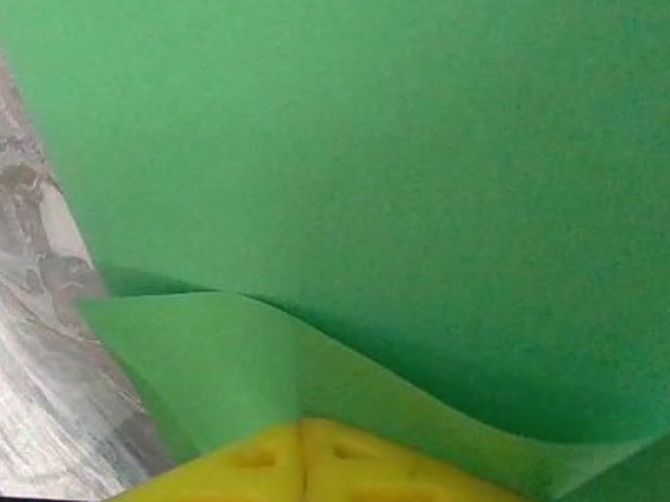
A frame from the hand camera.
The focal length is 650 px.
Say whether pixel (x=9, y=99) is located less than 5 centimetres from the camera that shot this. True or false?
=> false
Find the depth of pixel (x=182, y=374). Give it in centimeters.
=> about 11.4 centimetres
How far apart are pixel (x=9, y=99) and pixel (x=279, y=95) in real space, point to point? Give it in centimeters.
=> about 7.1 centimetres
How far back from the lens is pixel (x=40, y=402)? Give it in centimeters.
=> about 19.4 centimetres
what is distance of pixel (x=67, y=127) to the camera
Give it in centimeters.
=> about 10.4 centimetres
